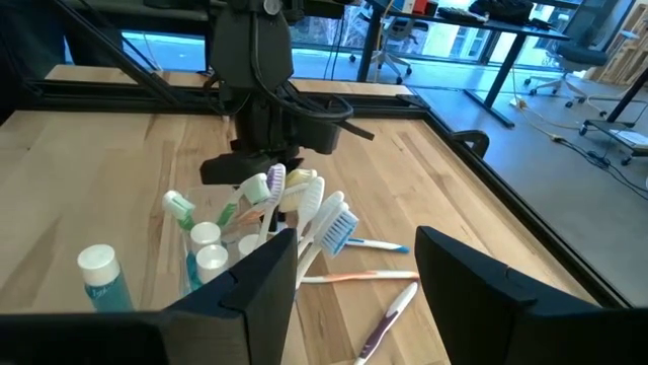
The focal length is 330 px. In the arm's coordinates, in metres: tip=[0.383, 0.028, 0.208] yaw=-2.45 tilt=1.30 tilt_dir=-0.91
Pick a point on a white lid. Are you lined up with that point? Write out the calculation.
White lid: at (97, 263)
Where the gripper would land, going straight down: below the image
Error right in the image: about -0.159 m
Error up in the image: about 0.071 m
Image right, in the arm's axes = (cos(yaw), sin(yaw)) = (cos(-2.45), sin(-2.45)) = (-0.770, -0.638)
Image up, in the arm's axes = (-sin(yaw), cos(yaw)) = (0.638, -0.770)
Move = error right * image right + error up * image up = -0.159 * (-0.770, -0.638) + 0.071 * (0.638, -0.770) = (0.168, 0.047) m
Goal = tip + move = (0.383, 0.028) + (0.168, 0.047) = (0.551, 0.075) m
Distance to move = sqrt(0.168^2 + 0.047^2) = 0.174 m
Lined up (within 0.02 m)? 0.174 >= 0.02, so no
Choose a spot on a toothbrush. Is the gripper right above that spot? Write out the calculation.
Toothbrush: at (379, 274)
Where the gripper would land, going straight down: below the image
Error right in the image: about 0.067 m
Error up in the image: about 0.160 m
Image right, in the arm's axes = (cos(yaw), sin(yaw)) = (cos(-2.45), sin(-2.45)) = (-0.770, -0.638)
Image up, in the arm's axes = (-sin(yaw), cos(yaw)) = (0.638, -0.770)
Move = error right * image right + error up * image up = 0.067 * (-0.770, -0.638) + 0.160 * (0.638, -0.770) = (0.050, -0.166) m
Goal = tip + move = (0.383, 0.028) + (0.050, -0.166) = (0.433, -0.138) m
Distance to move = sqrt(0.050^2 + (-0.166)^2) = 0.173 m
Lined up (within 0.02 m)? 0.173 >= 0.02, so no
